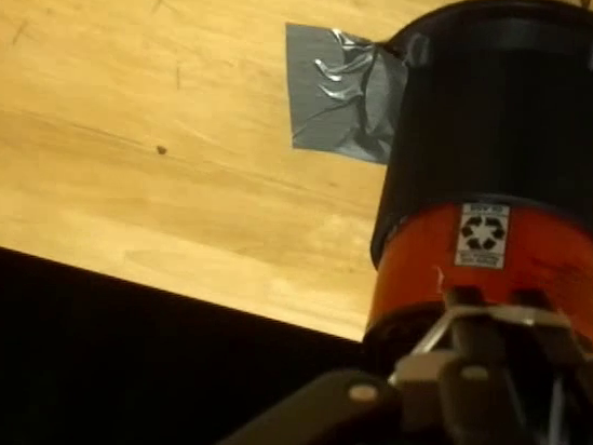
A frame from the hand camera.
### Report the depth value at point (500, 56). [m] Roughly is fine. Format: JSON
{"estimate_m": 0.24}

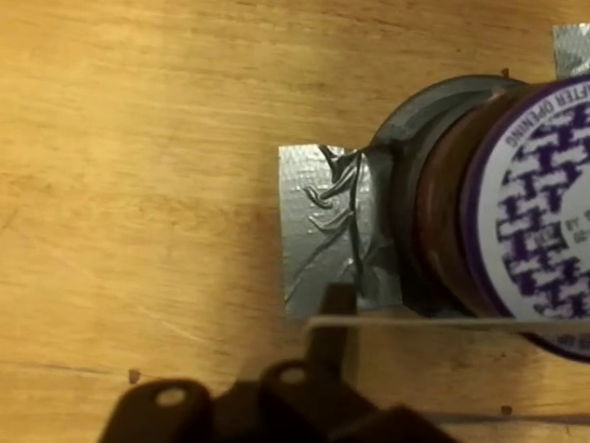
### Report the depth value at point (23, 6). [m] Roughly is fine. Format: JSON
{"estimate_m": 0.28}

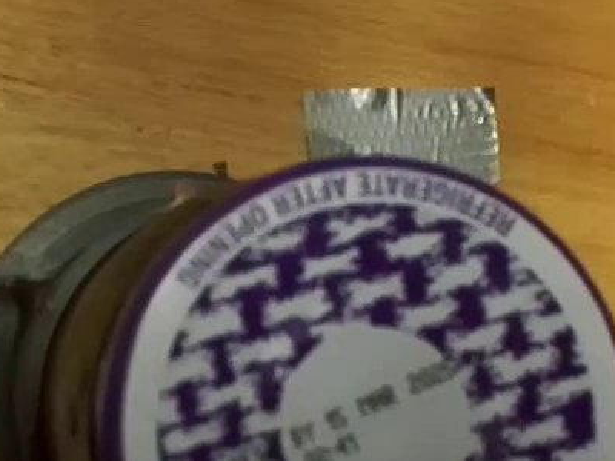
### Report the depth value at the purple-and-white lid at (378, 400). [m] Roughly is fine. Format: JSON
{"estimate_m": 0.14}

